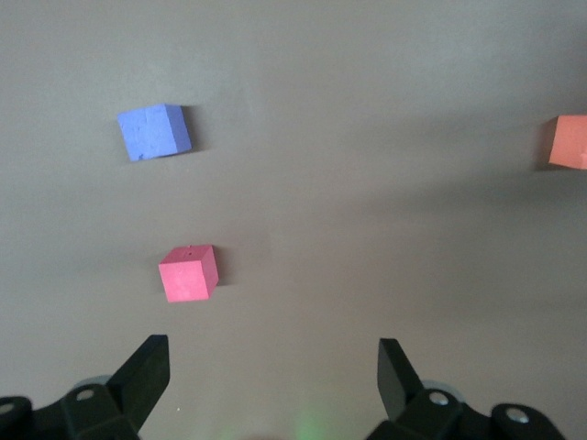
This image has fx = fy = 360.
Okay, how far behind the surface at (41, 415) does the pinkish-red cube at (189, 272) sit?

38.2 centimetres

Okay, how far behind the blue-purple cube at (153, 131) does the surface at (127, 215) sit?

9.6 centimetres

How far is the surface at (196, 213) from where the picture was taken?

52.1 centimetres

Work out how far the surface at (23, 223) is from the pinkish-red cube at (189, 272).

28.0 centimetres

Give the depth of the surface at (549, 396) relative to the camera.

60.1 centimetres

